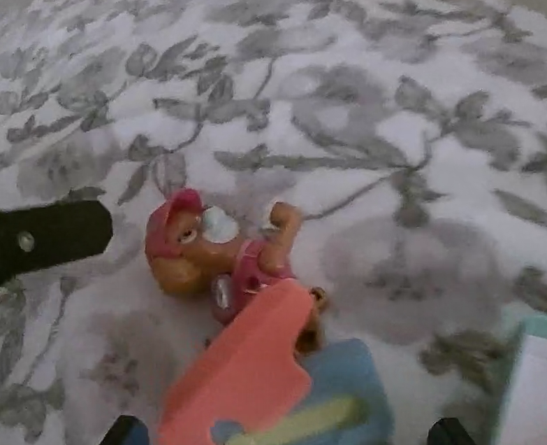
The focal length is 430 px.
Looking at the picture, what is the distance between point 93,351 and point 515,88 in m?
0.268

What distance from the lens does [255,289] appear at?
15.1cm

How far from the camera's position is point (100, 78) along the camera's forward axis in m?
0.307

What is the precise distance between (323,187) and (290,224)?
0.037 meters

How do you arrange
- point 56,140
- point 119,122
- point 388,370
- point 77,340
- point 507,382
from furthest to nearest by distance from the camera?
1. point 56,140
2. point 119,122
3. point 77,340
4. point 388,370
5. point 507,382

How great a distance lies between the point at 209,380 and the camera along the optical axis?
11.7 cm

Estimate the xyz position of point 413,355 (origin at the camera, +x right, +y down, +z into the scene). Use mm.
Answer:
(52, 48, 147)

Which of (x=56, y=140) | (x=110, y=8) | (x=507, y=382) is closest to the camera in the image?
(x=507, y=382)

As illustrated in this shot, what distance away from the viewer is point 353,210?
0.178 m

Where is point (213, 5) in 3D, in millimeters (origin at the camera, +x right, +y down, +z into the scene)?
(-52, -192, 341)

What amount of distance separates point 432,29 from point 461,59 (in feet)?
0.137

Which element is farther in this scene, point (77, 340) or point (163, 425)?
point (77, 340)

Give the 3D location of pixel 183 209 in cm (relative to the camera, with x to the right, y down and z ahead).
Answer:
(-3.5, -0.6, 16.6)

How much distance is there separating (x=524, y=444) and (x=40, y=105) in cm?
38.2

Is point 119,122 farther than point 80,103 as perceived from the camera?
No

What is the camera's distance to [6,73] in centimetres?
37.9

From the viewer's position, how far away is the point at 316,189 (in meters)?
0.187

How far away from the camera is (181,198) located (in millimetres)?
167

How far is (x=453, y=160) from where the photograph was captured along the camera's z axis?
194 millimetres

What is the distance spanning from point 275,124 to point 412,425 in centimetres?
15.9

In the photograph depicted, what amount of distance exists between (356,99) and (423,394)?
159 millimetres

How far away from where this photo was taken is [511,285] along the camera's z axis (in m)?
0.153
